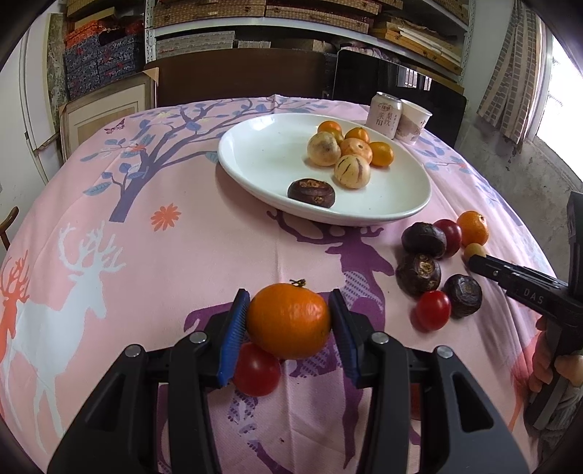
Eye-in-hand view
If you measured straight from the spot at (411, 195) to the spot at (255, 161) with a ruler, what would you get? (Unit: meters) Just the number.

0.188

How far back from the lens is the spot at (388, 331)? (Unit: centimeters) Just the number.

14.0

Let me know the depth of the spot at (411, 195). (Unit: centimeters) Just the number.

22.8

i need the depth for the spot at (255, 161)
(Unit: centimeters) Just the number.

25.4

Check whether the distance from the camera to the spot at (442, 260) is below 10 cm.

No

